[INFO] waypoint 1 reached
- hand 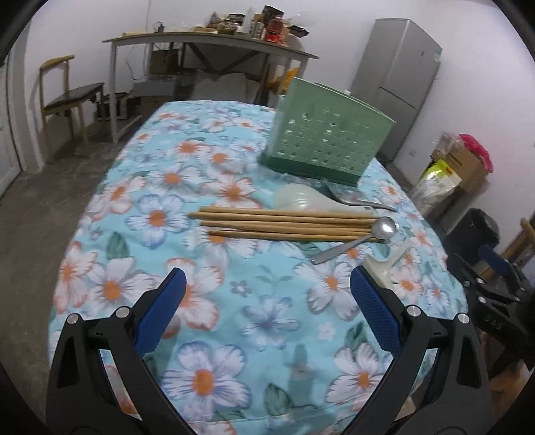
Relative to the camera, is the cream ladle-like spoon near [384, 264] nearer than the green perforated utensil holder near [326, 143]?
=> Yes
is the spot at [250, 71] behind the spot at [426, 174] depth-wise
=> Yes
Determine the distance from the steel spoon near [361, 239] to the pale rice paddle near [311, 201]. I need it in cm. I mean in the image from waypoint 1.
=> 8.2
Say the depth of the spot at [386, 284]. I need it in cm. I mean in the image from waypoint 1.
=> 19.5
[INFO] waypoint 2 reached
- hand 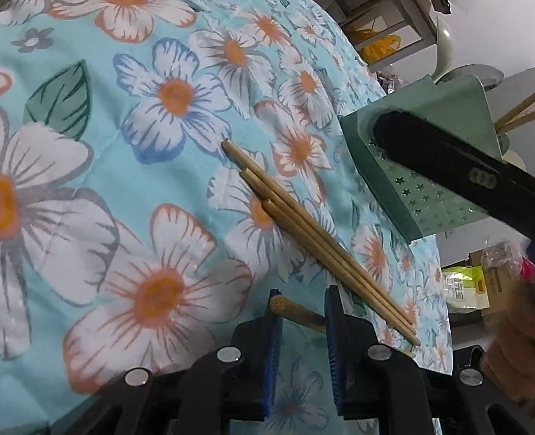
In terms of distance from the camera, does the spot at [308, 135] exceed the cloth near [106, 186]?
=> Yes
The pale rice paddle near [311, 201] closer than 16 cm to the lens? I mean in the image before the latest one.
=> No
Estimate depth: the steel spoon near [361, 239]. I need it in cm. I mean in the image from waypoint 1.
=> 24.2
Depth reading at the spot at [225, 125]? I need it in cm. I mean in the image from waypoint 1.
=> 34.7
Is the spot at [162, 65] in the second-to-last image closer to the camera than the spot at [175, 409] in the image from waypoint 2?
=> No
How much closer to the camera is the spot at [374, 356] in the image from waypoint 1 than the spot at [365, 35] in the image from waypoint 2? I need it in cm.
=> 144.1
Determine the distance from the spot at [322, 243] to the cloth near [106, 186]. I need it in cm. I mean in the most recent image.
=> 11.8
